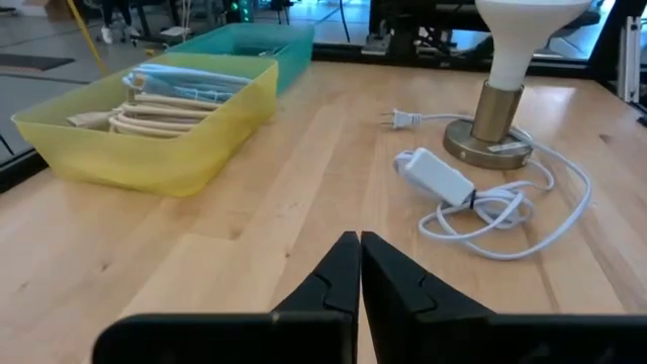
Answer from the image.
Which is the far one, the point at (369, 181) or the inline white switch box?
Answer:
point at (369, 181)
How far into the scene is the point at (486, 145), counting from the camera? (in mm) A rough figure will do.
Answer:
368
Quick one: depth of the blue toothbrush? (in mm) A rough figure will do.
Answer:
Blue toothbrush not found
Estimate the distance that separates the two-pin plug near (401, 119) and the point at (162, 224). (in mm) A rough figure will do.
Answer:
317
